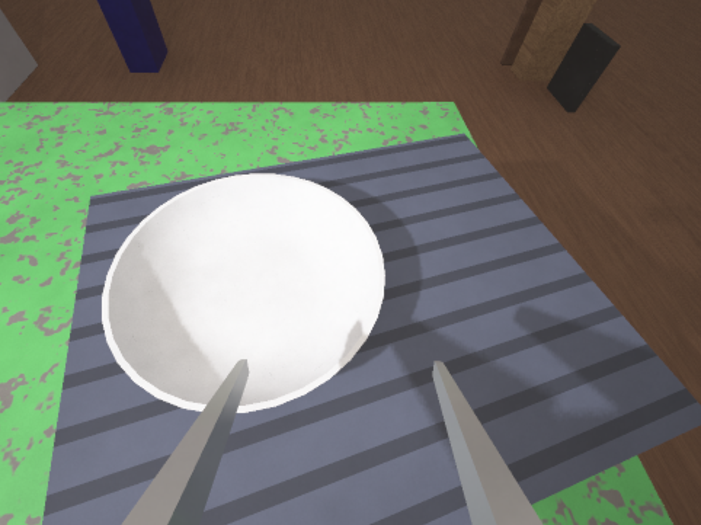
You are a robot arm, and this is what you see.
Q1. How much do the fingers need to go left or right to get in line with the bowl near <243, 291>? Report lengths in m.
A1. 0.065 m to the left

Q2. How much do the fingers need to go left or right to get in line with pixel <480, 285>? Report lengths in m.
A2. 0.095 m to the right

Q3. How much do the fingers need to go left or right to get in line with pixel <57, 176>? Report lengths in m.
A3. 0.238 m to the left

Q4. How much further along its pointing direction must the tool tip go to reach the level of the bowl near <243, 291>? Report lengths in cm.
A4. 8.4 cm

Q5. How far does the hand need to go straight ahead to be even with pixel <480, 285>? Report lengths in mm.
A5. 105 mm

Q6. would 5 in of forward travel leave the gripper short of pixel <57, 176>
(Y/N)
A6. Y

